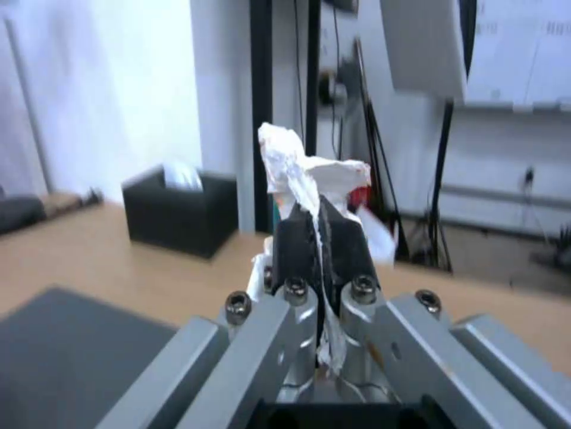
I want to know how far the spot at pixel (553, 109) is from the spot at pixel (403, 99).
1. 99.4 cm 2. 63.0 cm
1
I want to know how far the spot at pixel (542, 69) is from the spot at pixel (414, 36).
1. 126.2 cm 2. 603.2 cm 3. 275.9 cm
1
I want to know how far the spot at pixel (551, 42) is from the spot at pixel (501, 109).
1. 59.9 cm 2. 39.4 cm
2
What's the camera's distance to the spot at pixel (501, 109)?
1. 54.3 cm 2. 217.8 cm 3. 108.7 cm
2
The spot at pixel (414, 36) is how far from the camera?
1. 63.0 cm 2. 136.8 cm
2
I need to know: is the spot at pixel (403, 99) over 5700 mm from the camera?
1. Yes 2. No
2
